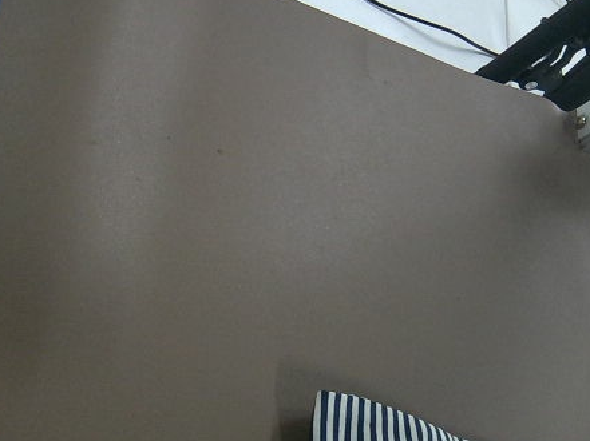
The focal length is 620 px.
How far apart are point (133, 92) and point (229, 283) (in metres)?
0.106

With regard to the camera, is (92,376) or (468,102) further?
(468,102)

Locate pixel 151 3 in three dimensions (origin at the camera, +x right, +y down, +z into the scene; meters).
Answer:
(-0.076, -0.115, 0.335)

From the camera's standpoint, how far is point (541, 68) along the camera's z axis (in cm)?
53.9

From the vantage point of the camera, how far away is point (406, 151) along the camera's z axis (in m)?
0.371

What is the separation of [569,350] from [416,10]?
0.349 m

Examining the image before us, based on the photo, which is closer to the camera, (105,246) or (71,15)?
(105,246)

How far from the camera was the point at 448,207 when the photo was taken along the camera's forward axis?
0.370 meters

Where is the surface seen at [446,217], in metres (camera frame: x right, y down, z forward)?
(0.089, -0.002, 0.366)

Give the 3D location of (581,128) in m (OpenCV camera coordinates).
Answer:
(0.198, -0.063, 0.430)

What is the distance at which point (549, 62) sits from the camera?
1.757 feet

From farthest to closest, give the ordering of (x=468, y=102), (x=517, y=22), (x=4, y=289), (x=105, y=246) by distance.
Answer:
1. (x=517, y=22)
2. (x=468, y=102)
3. (x=105, y=246)
4. (x=4, y=289)

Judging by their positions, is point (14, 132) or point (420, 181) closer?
point (14, 132)

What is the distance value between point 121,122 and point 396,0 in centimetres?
35.7

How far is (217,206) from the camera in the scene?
1.011ft

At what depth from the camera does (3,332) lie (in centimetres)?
24.9

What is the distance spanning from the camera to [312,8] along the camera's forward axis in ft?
1.247

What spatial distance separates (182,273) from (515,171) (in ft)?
0.766

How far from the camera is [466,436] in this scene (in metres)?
0.321

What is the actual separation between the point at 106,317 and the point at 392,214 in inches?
6.53

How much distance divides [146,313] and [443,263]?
170mm

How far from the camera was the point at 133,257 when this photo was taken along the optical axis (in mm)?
282

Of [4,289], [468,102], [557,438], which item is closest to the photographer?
[4,289]
